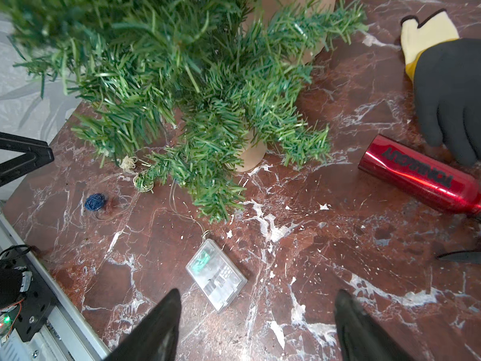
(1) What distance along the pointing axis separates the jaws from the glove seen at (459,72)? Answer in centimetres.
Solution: 23.0
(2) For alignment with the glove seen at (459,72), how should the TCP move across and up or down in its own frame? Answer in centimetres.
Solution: 25.9 to the right and 9.0 up
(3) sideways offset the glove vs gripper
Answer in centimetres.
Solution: 25.9 to the right
